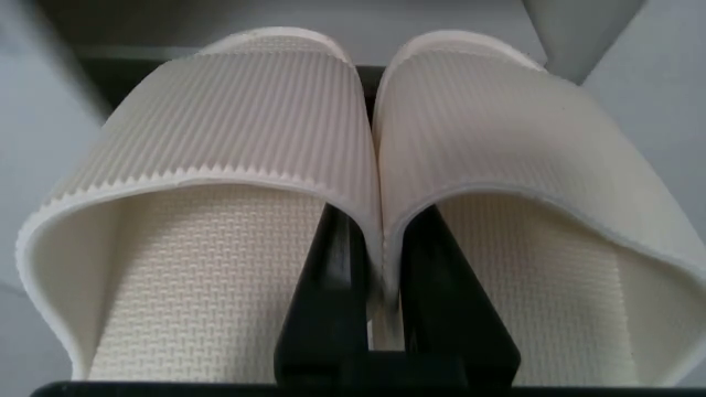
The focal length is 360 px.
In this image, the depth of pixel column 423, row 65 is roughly 0.193 metres.
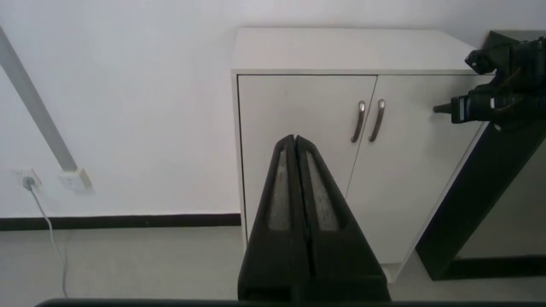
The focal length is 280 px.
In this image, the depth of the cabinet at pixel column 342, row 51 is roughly 0.515 metres.
